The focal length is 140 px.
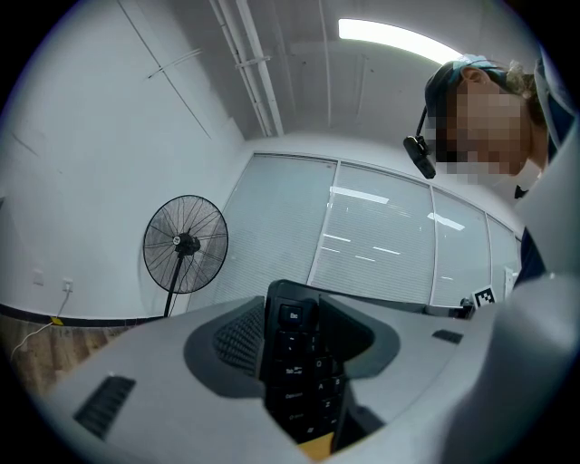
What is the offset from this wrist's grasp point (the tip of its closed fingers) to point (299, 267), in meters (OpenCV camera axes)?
(0.060, 0.240, 0.962)

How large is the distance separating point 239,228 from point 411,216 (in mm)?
1638

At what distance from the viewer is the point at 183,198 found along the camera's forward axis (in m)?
0.911

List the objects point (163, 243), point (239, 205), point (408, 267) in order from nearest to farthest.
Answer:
point (163, 243), point (408, 267), point (239, 205)

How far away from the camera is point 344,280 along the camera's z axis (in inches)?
38.71

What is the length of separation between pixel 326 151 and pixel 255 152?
87.1 centimetres

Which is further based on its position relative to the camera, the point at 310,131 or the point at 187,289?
the point at 310,131

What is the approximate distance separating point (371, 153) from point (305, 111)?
124.0 centimetres

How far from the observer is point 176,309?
95.4cm

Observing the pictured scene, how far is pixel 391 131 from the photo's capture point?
4.484ft

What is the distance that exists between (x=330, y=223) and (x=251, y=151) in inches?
52.55

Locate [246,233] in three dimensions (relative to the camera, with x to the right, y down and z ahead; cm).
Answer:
(-42.0, 1.9, 123.9)

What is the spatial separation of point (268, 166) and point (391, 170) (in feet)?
4.382

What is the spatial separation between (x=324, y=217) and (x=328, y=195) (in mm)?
237

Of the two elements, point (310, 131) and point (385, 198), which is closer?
point (385, 198)

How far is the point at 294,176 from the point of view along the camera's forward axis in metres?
1.353

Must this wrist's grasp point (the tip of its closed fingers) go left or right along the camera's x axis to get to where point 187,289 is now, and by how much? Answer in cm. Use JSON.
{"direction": "left", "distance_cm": 78.5}

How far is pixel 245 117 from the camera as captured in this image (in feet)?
4.979

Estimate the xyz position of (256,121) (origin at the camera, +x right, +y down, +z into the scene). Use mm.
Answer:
(-546, -1711, 1763)

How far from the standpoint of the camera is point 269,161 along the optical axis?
4.842 ft

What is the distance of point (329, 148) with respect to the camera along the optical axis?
139.2cm

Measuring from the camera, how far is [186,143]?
0.916 meters

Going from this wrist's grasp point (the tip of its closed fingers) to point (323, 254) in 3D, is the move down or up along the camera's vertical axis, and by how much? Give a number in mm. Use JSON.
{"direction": "down", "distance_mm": 132}

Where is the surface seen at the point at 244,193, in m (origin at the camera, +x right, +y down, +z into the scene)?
(-0.499, -0.405, 1.387)

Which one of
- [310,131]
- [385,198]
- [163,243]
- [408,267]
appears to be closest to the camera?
[163,243]

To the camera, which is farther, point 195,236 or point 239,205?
point 239,205

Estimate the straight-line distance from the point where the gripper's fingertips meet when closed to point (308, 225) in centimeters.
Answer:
107.5
